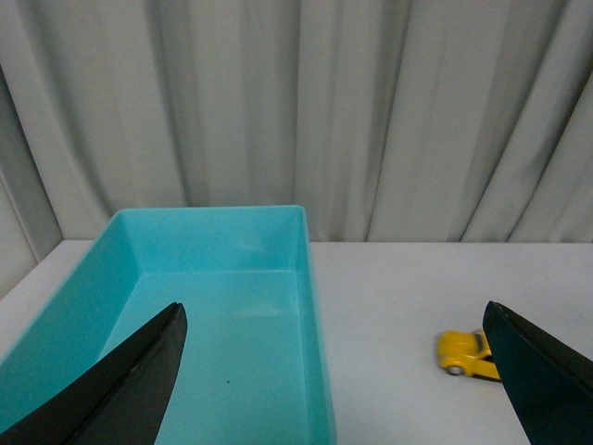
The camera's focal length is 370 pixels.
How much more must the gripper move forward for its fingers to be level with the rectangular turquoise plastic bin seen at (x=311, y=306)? 17 centimetres along the approach axis.
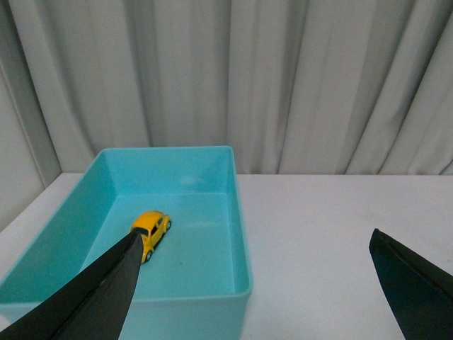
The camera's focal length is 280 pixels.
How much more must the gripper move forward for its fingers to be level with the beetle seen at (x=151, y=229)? 23 centimetres along the approach axis.
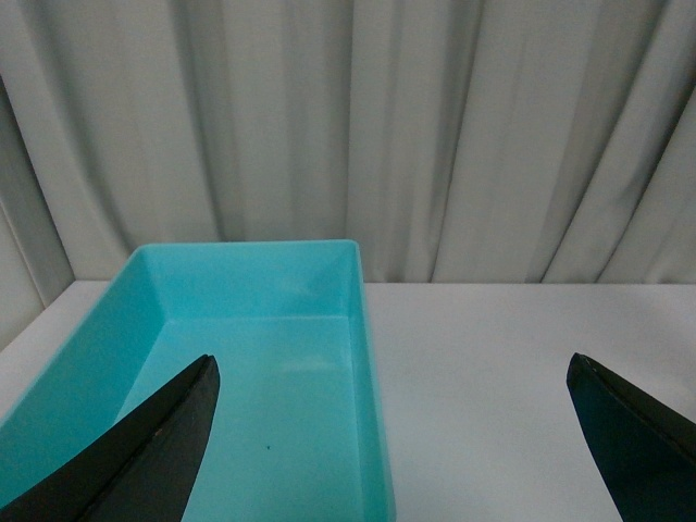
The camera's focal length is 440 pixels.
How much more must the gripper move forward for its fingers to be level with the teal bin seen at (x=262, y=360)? 27 centimetres along the approach axis.
